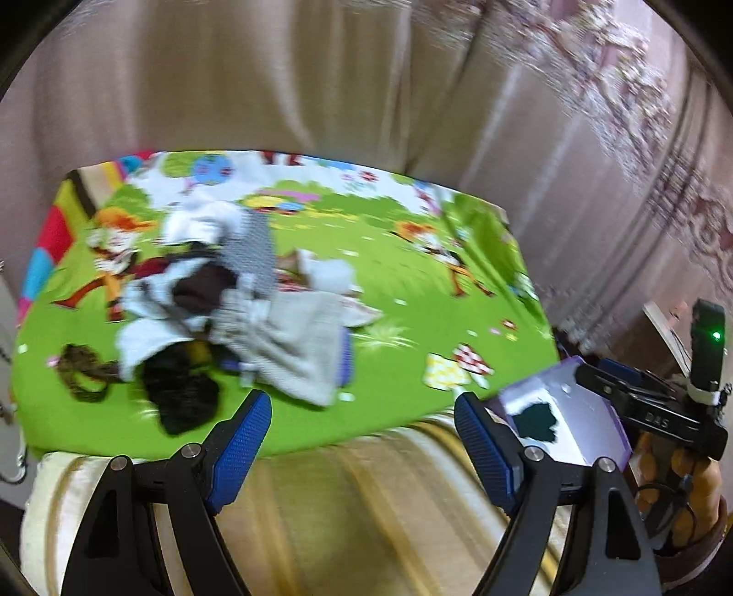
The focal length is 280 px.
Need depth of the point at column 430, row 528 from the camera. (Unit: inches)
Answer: 5.5
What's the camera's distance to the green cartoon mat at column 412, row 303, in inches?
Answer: 16.2
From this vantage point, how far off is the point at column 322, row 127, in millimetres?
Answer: 546
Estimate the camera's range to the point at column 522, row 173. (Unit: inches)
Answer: 25.4
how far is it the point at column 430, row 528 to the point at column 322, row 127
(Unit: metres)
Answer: 0.717
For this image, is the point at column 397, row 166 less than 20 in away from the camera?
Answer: No.
